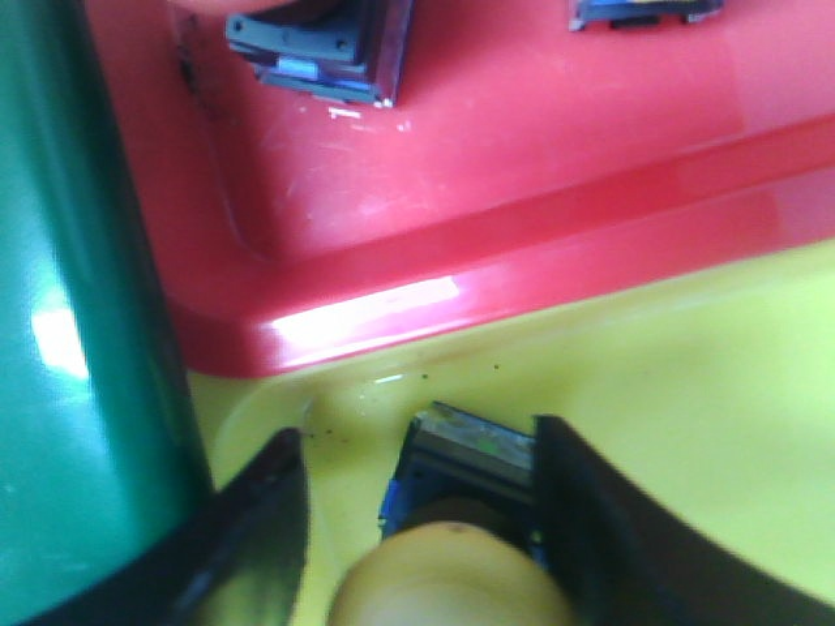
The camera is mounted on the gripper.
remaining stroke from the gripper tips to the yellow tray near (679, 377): 46 millimeters.
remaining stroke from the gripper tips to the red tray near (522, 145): 65 millimeters.
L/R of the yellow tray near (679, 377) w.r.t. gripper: Right.
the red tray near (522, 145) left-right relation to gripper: Right.
